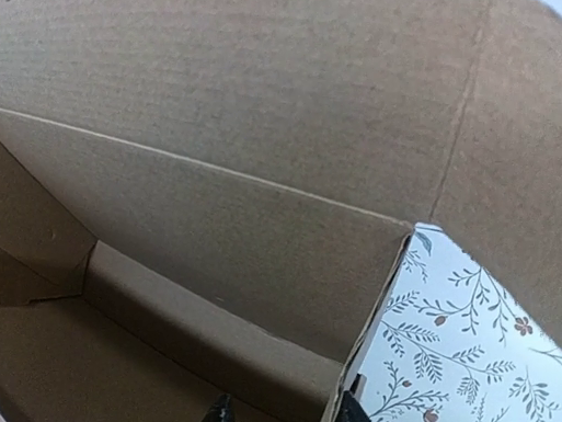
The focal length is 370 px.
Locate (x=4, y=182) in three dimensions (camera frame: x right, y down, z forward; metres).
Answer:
(-0.186, -0.020, 0.205)

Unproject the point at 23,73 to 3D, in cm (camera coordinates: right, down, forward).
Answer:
(-10.3, -5.5, 11.8)

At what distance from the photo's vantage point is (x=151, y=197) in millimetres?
161

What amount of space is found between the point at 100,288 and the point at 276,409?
0.599 ft

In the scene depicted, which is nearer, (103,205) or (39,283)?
(103,205)

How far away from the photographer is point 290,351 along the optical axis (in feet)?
0.829

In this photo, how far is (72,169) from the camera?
17.8 cm

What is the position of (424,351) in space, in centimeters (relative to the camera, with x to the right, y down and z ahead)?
(11.3, 10.9, 26.4)

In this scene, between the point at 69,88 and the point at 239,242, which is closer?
the point at 69,88

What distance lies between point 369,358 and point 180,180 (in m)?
0.209

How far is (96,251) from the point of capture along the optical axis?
300 millimetres

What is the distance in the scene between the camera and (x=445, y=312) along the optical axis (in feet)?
0.925

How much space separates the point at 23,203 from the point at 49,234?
3.7 centimetres

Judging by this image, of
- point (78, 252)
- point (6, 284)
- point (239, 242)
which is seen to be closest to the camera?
point (239, 242)

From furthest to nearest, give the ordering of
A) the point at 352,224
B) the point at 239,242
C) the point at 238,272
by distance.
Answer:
1. the point at 238,272
2. the point at 239,242
3. the point at 352,224

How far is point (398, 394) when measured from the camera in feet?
0.807

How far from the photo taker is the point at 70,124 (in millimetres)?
136

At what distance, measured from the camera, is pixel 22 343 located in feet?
0.654

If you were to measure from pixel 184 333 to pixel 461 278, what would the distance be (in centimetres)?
23.9

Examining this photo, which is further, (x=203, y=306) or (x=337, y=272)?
(x=203, y=306)

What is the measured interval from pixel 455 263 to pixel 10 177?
36.2cm

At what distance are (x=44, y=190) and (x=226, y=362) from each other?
0.612 feet

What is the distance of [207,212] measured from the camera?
14.6cm
